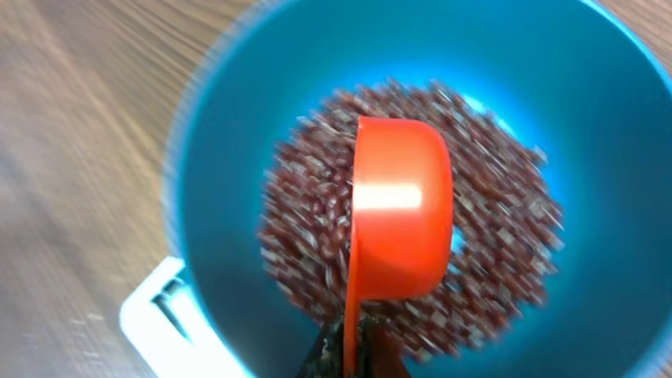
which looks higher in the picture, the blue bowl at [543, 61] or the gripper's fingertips the blue bowl at [543, 61]
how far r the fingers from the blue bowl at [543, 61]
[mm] 134 millimeters
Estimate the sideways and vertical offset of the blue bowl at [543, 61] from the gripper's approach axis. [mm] 75 millimeters right, 61 millimeters up
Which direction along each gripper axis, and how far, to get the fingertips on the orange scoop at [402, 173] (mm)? 11 millimeters right, 36 millimeters up, 26 millimeters forward
